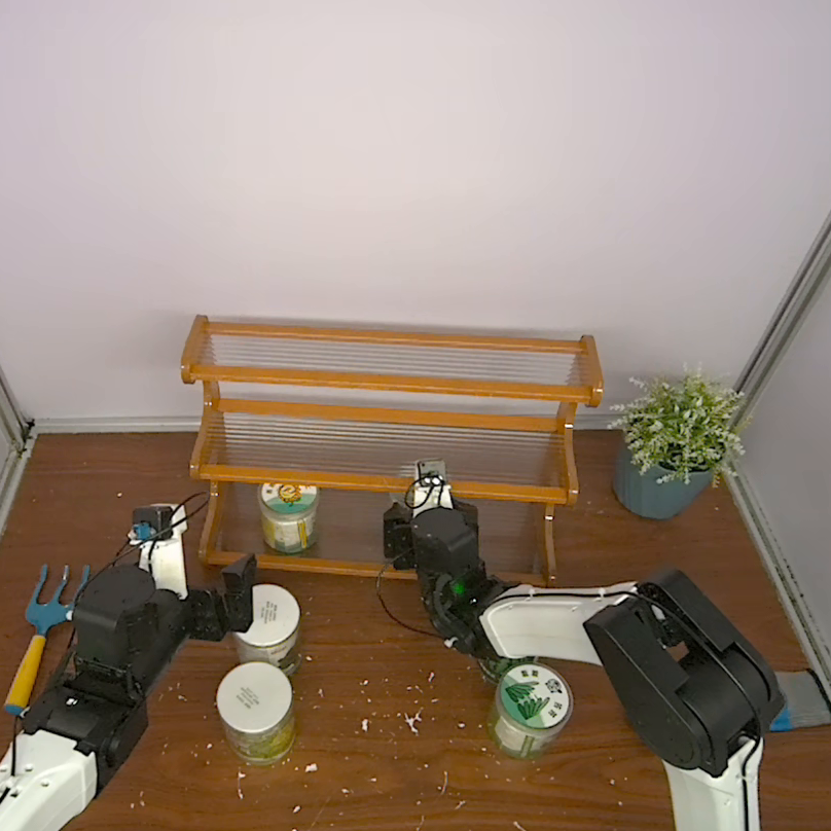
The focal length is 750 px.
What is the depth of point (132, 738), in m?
0.624
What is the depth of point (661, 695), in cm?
53.3
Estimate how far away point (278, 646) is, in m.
0.885
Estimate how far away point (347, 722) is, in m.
0.913
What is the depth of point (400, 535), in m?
0.905
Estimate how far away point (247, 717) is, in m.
0.819
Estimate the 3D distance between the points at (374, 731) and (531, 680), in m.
0.197
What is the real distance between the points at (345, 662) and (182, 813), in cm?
26.4
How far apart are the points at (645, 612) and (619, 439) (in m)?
0.524
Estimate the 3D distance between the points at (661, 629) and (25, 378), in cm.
100.2
